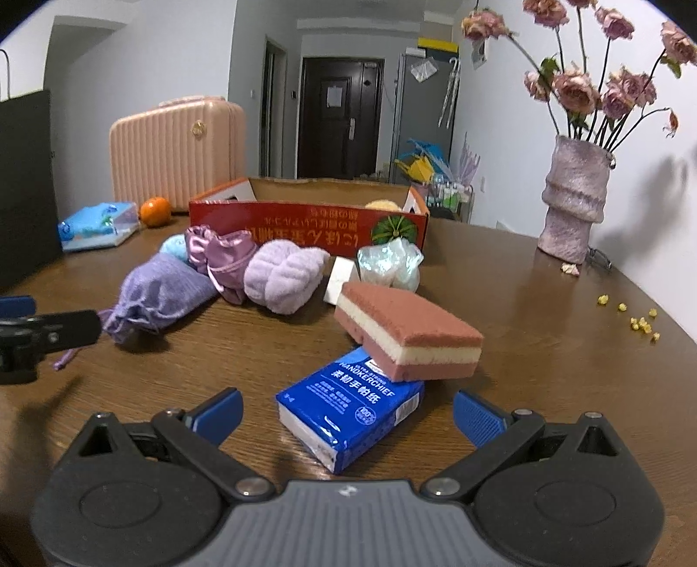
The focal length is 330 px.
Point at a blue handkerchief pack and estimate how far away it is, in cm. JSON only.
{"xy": [349, 404], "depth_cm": 17.1}
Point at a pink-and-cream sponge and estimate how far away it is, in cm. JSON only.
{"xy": [410, 336], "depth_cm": 17.6}
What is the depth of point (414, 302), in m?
0.239
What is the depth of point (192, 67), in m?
1.981
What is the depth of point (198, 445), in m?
0.069
